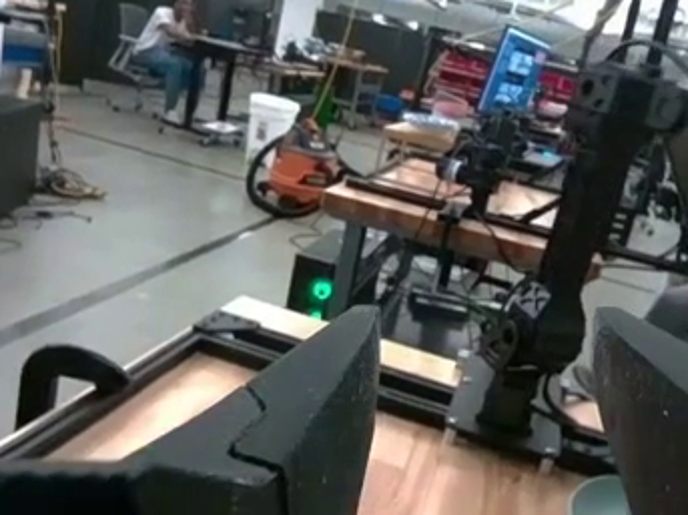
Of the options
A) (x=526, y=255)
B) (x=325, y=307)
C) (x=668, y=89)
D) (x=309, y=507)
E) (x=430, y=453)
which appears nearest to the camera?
(x=309, y=507)

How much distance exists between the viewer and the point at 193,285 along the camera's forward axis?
3335 mm

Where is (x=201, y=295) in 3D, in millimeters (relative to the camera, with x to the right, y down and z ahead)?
(-667, 177, 3249)

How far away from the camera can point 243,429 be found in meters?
0.067

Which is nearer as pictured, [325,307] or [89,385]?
[89,385]

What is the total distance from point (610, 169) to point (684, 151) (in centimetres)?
7.5

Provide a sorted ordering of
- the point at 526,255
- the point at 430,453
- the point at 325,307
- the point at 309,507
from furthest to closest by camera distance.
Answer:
1. the point at 325,307
2. the point at 526,255
3. the point at 430,453
4. the point at 309,507

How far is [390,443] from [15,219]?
352.9 cm

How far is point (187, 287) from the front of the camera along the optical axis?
329.4 cm

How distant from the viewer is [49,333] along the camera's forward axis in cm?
267.2

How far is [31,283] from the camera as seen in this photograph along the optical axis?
120.17 inches

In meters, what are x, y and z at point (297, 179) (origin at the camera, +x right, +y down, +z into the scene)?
(-0.329, -0.592, 4.949)

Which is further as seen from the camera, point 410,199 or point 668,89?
point 410,199

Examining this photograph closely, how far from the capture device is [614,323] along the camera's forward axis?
0.305 ft

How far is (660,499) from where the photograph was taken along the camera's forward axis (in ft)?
0.255

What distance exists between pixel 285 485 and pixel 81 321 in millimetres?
2940

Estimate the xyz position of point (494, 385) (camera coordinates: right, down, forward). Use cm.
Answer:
(16.3, 13.8, 69.2)

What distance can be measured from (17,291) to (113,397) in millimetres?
2545

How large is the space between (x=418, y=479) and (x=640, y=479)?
58.2 cm

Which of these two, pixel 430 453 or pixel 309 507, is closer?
pixel 309 507

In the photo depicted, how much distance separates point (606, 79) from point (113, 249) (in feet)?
10.925

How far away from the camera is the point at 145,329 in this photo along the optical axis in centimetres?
283.5

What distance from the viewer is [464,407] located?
723 mm
